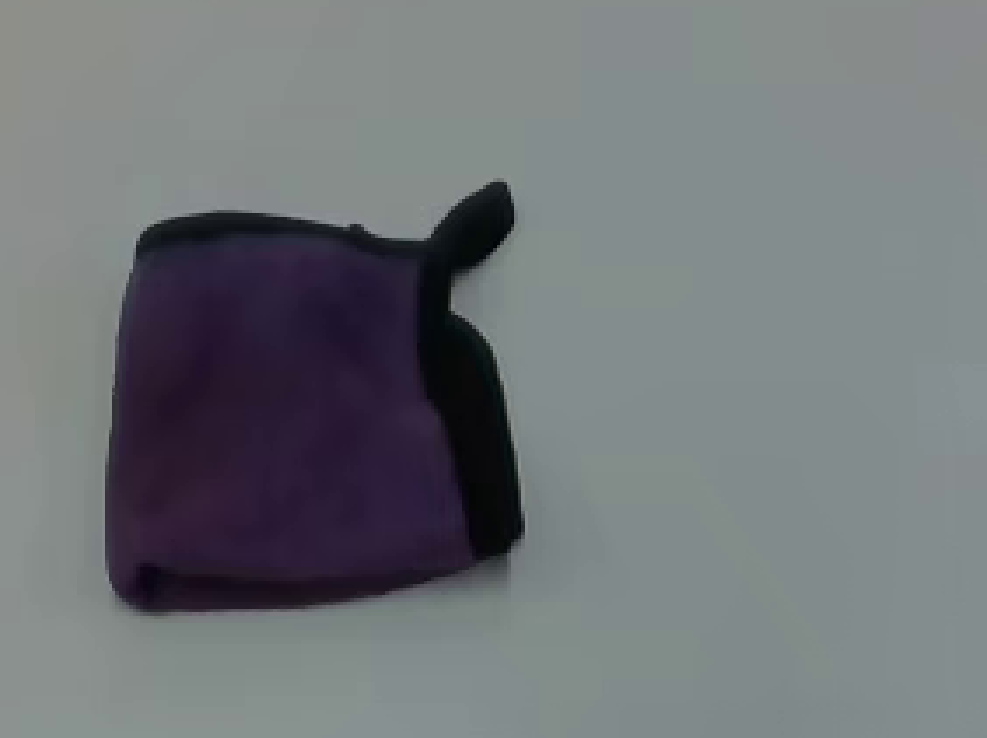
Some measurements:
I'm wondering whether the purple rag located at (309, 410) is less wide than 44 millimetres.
no
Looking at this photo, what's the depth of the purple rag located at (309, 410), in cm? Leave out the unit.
57.8
